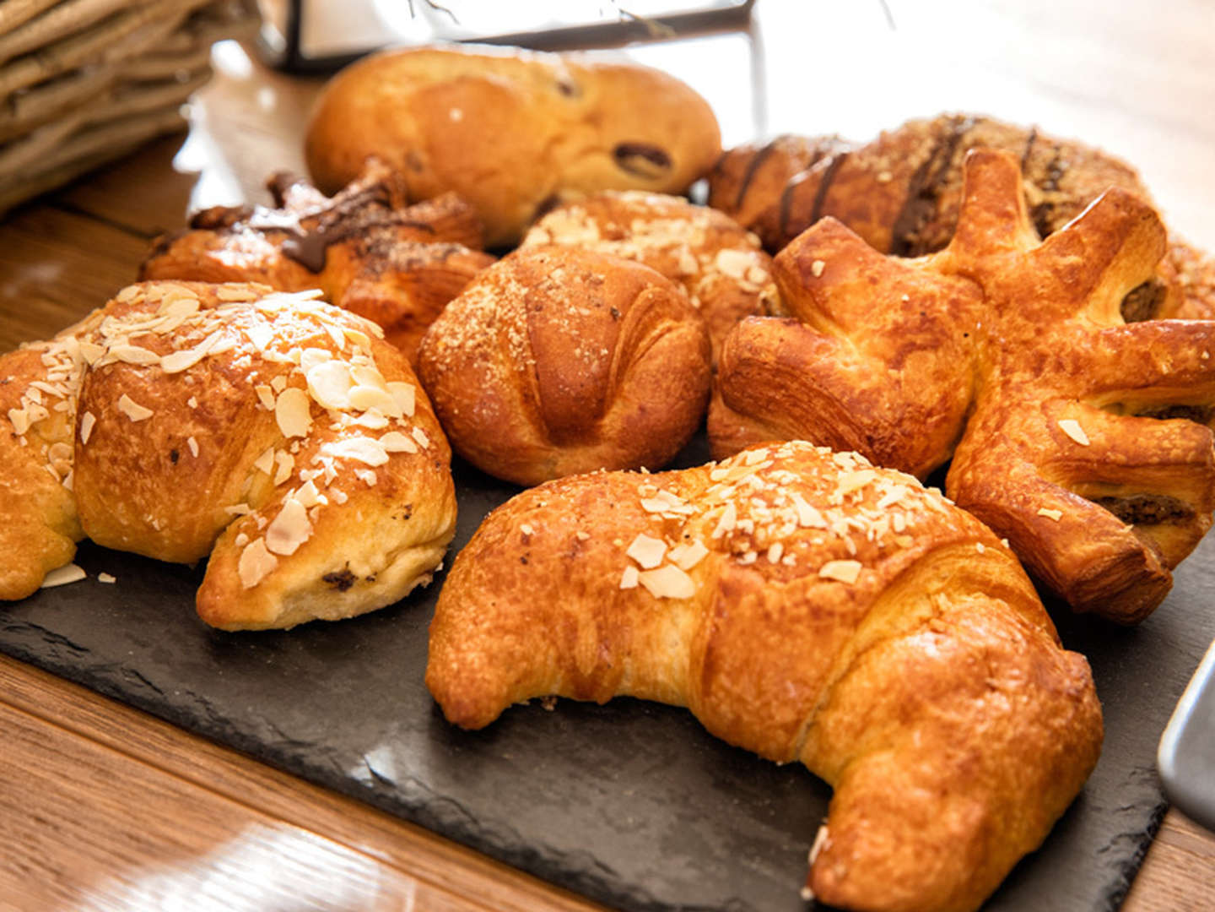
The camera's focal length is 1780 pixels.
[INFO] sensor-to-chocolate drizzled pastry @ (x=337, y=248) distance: 48.3 centimeters.
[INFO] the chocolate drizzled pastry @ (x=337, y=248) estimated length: 9.0 centimeters.
